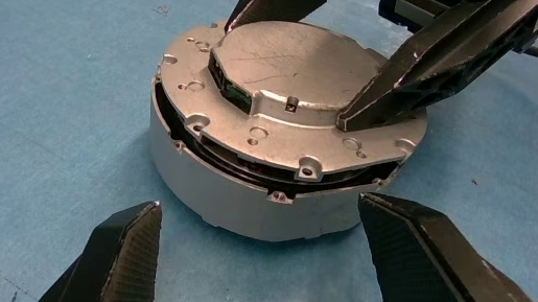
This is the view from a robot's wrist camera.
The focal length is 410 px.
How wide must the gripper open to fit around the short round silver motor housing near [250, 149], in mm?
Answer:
Around 85 millimeters, I'd say.
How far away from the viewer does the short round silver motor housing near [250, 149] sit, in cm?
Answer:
I'd say 11.2 centimeters.
